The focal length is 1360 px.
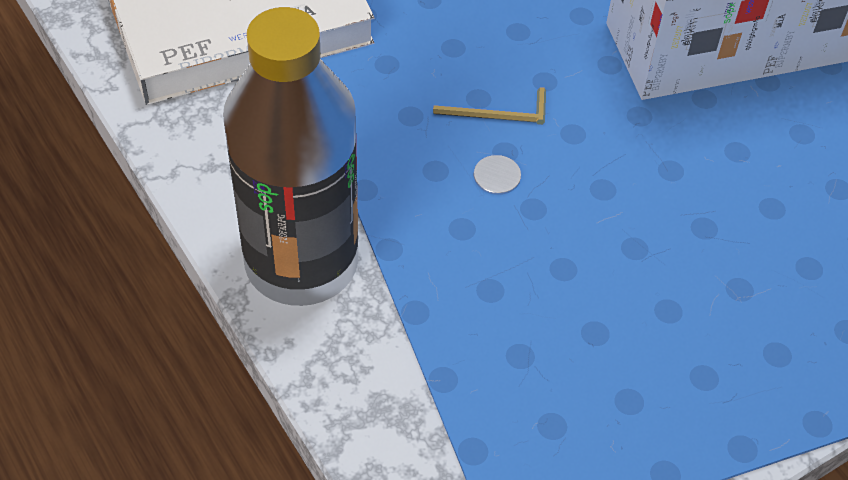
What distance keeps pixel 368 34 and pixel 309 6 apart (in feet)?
0.121

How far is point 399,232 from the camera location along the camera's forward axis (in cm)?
70.0

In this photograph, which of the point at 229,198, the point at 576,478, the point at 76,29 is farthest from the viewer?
the point at 76,29

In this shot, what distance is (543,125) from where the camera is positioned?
74.3 cm

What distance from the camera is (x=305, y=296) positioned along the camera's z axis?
669 mm

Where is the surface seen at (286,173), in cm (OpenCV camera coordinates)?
(-5.9, -2.9, 58.7)

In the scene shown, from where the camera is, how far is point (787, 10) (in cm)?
72.3

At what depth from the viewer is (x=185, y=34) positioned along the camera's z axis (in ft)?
2.445

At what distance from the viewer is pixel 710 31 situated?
0.721 meters

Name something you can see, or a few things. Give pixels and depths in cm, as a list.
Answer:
- hex key (499, 114): 74.1 cm
- coin (497, 174): 72.0 cm

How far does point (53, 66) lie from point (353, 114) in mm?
1057

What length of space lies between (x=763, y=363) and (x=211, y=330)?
80.6 cm

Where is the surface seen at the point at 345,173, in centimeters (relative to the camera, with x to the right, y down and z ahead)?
(-3.5, -3.0, 60.9)

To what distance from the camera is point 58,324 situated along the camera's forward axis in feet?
4.495

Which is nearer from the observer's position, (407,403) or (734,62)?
(407,403)

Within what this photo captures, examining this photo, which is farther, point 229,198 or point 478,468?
point 229,198

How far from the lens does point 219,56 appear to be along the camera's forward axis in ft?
2.417

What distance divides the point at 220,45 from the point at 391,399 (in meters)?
0.226
